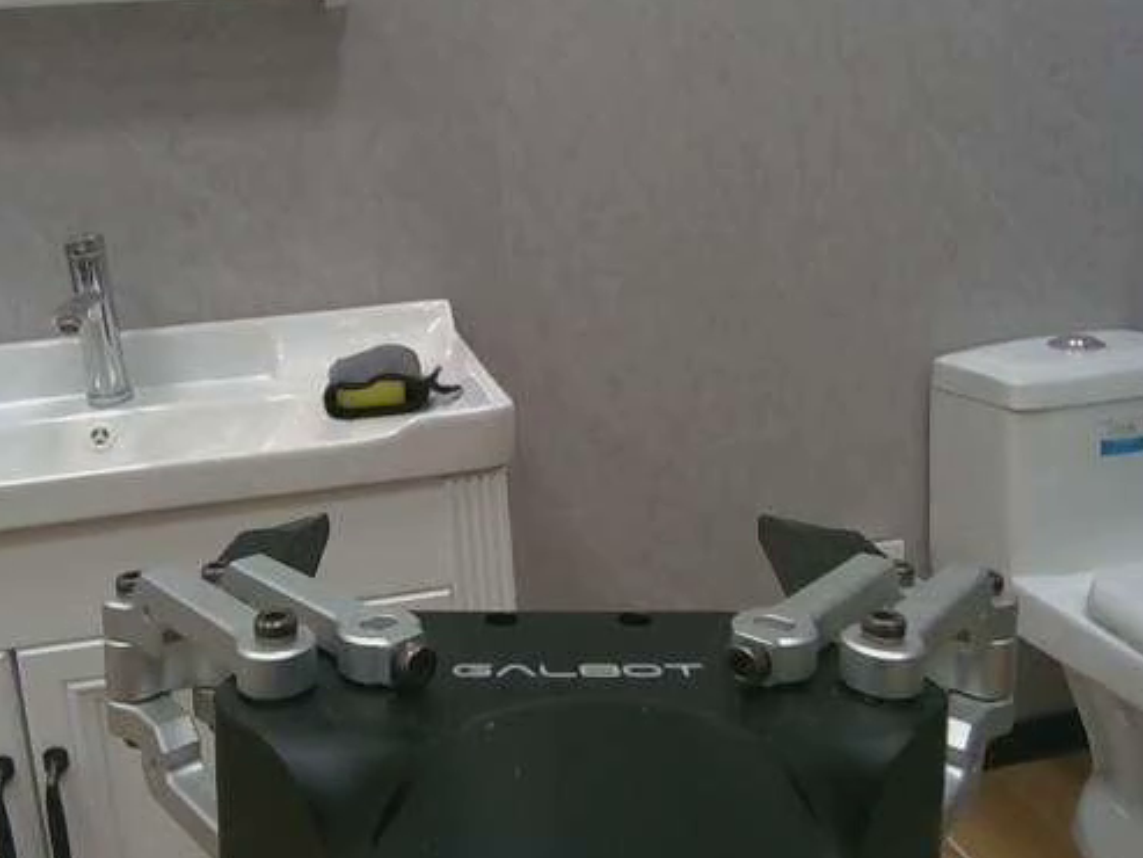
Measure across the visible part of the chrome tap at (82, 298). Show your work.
True size ≈ 19.4 cm
Endpoints: (71, 239), (104, 407)
Apparent size = √((104 − 71)² + (407 − 239)²) = 171 px
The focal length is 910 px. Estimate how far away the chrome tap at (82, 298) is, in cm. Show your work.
Depth = focal length × true size / apparent size = 910 × 19.4 / 171 = 103.2 cm
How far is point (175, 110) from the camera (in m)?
1.067
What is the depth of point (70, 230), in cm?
106.5
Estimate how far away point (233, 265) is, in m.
1.106
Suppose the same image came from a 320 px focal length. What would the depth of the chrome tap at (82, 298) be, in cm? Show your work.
Depth = focal length × true size / apparent size = 320 × 19.4 / 171 = 36.3 cm
